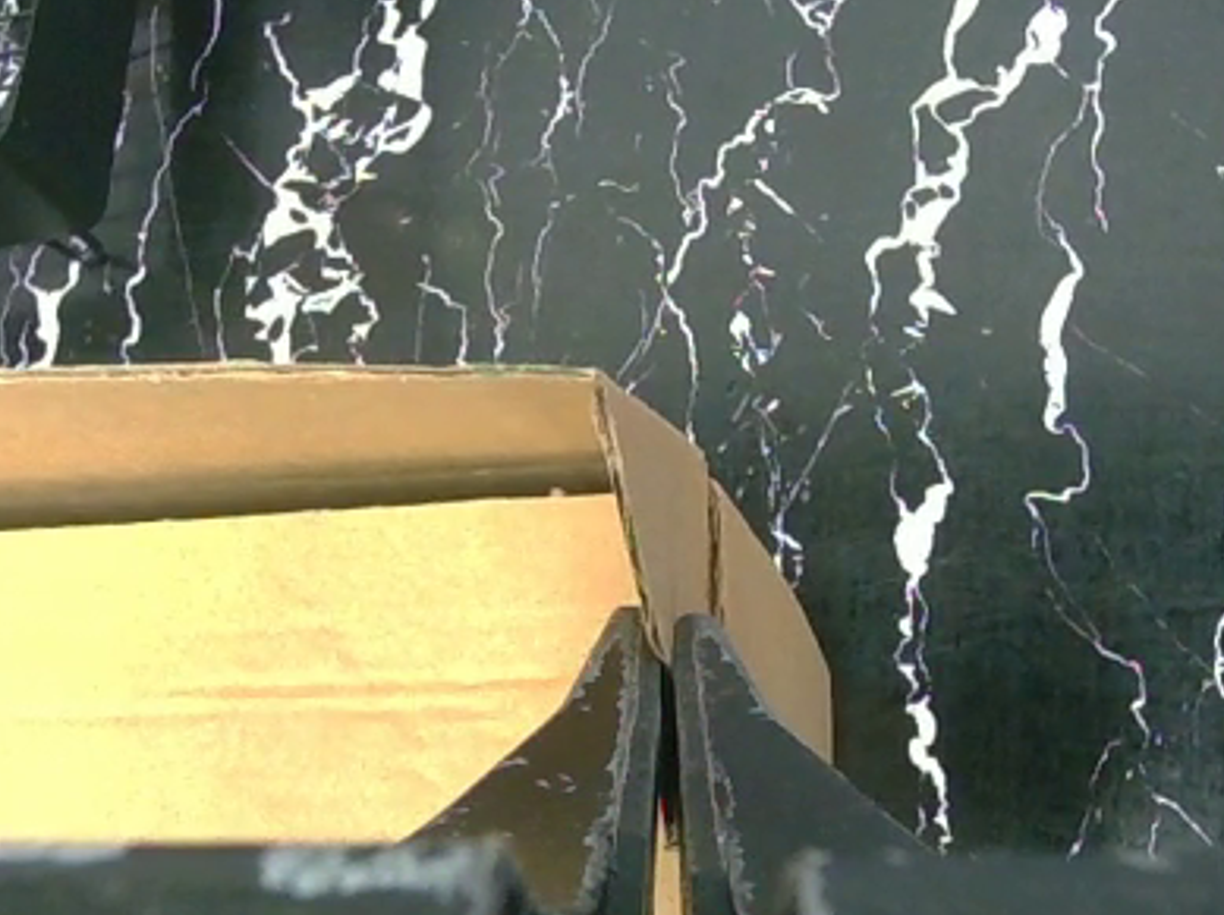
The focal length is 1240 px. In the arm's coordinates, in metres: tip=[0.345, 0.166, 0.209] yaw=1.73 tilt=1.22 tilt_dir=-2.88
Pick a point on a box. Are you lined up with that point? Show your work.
Box: at (187, 605)
Going straight down, the gripper lands at: (878, 792)
Error right in the image ≈ -0.079 m
Error up in the image ≈ 0.014 m
Image right, in the arm's axes = (cos(yaw), sin(yaw)) = (cos(1.73), sin(1.73)) = (-0.159, 0.987)
Image up, in the arm's axes = (-sin(yaw), cos(yaw)) = (-0.987, -0.159)
Move = error right × image right + error up × image up = -0.079 × (-0.159, 0.987) + 0.014 × (-0.987, -0.159) = (-0.001, -0.080) m
New position = tip + move = (0.345, 0.166) + (-0.001, -0.080) = (0.344, 0.086) m
Length of the move = √((-0.001)² + (-0.080)²) = 0.080 m
Lined up (within 0.02 m)? 0.080 ≥ 0.02, so no
